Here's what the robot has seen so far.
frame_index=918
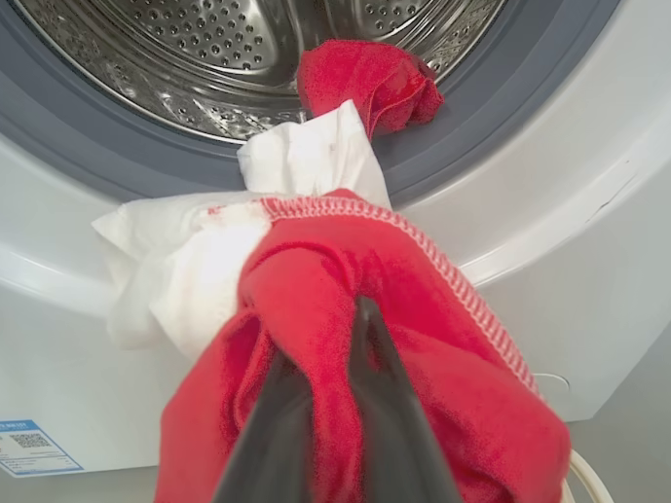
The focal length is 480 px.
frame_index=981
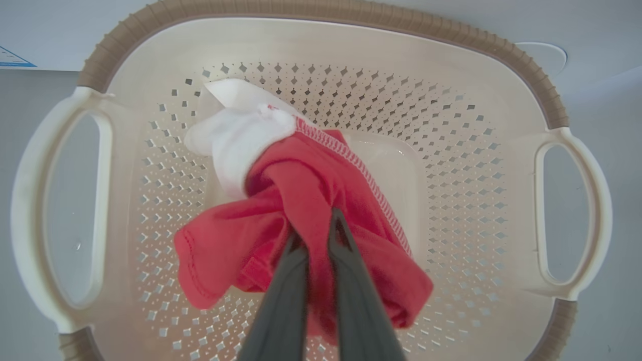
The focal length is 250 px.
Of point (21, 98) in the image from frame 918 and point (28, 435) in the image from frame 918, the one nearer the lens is point (21, 98) in the image from frame 918.
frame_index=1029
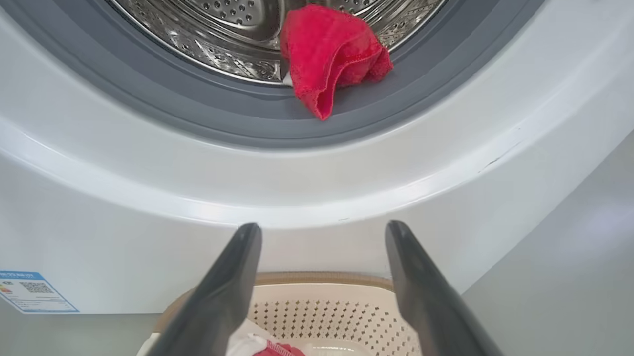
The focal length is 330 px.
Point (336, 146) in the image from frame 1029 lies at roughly 25cm from the camera.
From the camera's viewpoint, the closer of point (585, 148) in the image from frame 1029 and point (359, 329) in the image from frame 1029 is point (585, 148) in the image from frame 1029.
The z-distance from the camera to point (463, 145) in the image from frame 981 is 18cm.
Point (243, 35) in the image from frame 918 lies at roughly 50cm from the camera.
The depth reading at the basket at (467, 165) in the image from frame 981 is 18cm.
